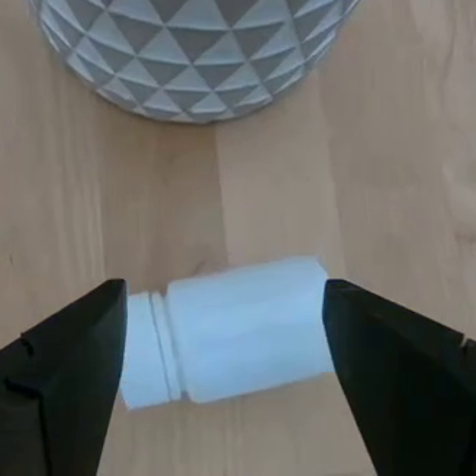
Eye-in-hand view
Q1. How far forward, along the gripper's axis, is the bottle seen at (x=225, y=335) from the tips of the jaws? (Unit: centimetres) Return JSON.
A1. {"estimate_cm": 2.7}

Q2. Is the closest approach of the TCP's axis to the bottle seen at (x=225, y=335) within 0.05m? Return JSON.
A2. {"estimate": true}

